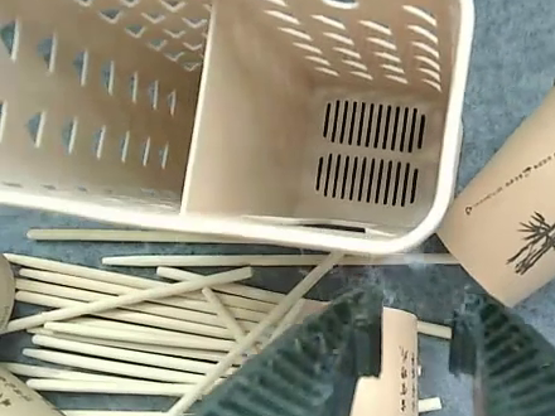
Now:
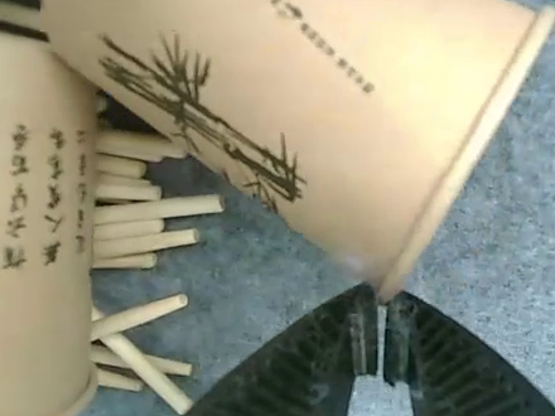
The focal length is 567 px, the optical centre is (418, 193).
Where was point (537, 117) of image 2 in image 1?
out of view
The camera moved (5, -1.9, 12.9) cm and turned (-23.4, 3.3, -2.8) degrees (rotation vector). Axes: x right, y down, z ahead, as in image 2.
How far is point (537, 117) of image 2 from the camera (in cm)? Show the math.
In image 1: out of view, so can't triangulate
Depth ≈ 16.9 cm
